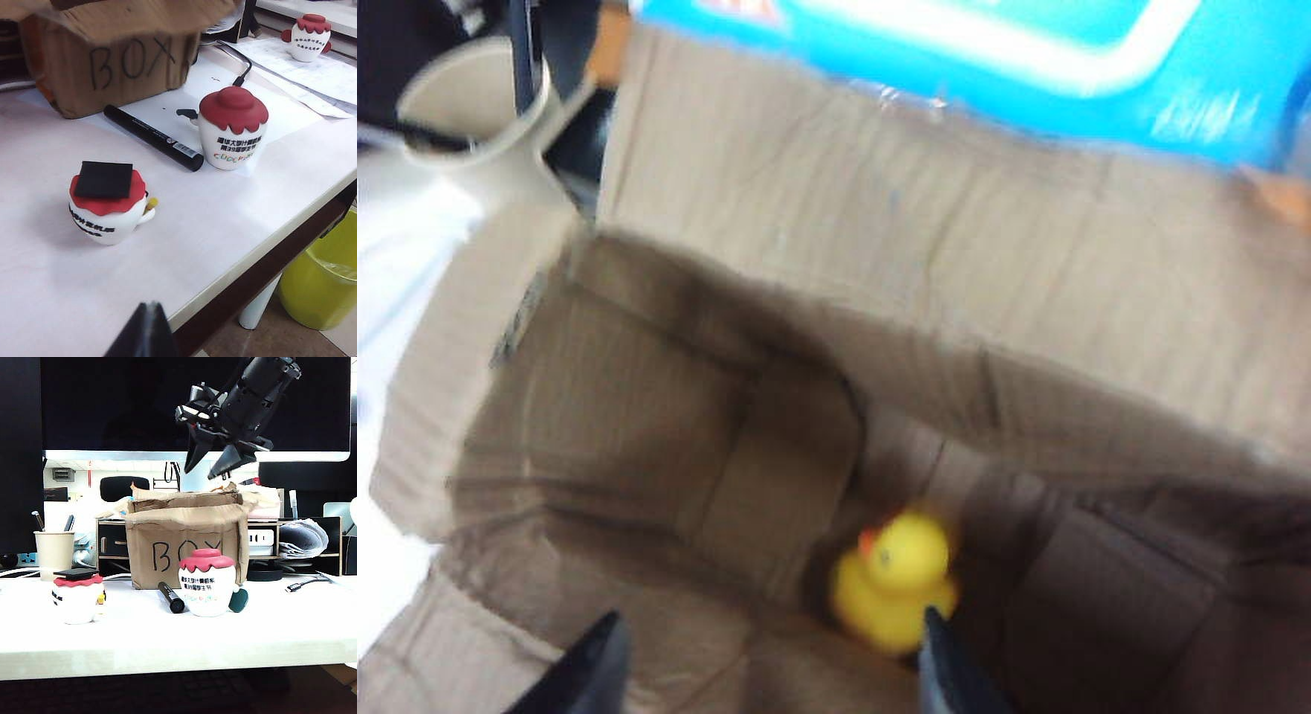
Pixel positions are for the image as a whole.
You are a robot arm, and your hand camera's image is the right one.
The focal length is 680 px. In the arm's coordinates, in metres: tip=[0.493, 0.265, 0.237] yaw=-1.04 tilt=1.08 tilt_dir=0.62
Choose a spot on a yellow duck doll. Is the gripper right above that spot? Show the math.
Yellow duck doll: pixel (894, 581)
Where the gripper would land: (876, 685)
Gap right in the picture ≈ 0.003 m
Gap up in the picture ≈ 0.032 m
Picture right, in the arm's axes = (cos(yaw), sin(yaw)) = (cos(-1.04), sin(-1.04)) = (0.506, -0.862)
Picture up, in the arm's axes = (-sin(yaw), cos(yaw)) = (0.862, 0.506)
Move = gap right * picture right + gap up * picture up = 0.003 * (0.506, -0.862) + 0.032 * (0.862, 0.506) = (0.029, 0.014) m
Target = tip + move = (0.493, 0.265) + (0.029, 0.014) = (0.522, 0.279) m
Length of the move = sqrt(0.029^2 + 0.014^2) = 0.032 m
Lined up (within 0.02 m)? 0.032 >= 0.02, so no
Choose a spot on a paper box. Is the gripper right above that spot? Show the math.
Paper box: pixel (803, 196)
Where the gripper would land: (876, 685)
Gap right in the picture ≈ -0.007 m
Gap up in the picture ≈ 0.101 m
Picture right, in the arm's axes = (cos(yaw), sin(yaw)) = (cos(-1.04), sin(-1.04)) = (0.506, -0.862)
Picture up, in the arm's axes = (-sin(yaw), cos(yaw)) = (0.862, 0.506)
Move = gap right * picture right + gap up * picture up = -0.007 * (0.506, -0.862) + 0.101 * (0.862, 0.506) = (0.084, 0.057) m
Target = tip + move = (0.493, 0.265) + (0.084, 0.057) = (0.577, 0.322) m
Length of the move = sqrt(0.084^2 + 0.057^2) = 0.102 m
Lined up (within 0.02 m)? 0.102 >= 0.02, so no
